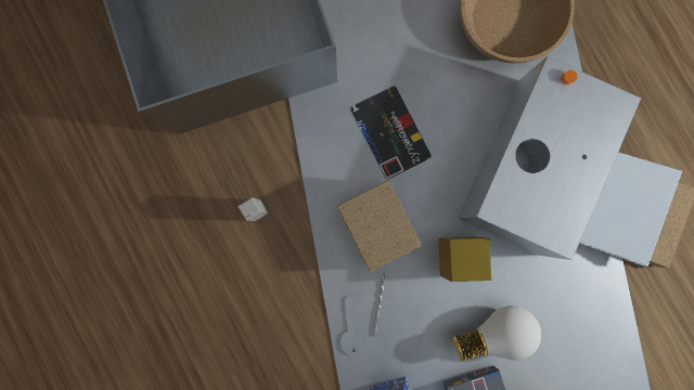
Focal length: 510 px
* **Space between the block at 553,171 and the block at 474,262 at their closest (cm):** 1
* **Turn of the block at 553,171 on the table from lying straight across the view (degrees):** 65
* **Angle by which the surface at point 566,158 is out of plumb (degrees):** 90
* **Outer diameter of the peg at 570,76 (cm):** 1
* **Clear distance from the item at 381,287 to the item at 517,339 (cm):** 8
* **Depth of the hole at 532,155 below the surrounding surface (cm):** 4
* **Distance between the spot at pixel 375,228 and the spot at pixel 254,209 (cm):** 12
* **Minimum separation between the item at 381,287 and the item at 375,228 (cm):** 1
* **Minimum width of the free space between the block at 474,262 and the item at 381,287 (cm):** 6
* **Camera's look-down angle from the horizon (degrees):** 86
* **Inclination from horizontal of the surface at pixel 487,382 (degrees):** 0
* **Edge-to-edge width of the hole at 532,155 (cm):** 3
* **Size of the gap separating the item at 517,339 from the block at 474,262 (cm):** 4
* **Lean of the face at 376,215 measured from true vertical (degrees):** 90
